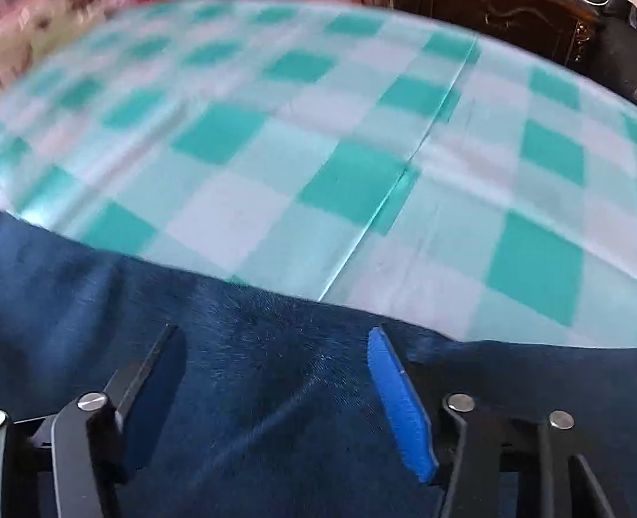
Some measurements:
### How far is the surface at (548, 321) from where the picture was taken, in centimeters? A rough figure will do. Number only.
16

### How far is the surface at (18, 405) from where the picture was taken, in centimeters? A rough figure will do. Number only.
13

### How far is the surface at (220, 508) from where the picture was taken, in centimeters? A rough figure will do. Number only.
11

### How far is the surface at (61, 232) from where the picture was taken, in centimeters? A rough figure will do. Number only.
21

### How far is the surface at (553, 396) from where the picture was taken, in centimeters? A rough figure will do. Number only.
12

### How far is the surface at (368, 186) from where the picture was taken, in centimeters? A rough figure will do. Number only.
21

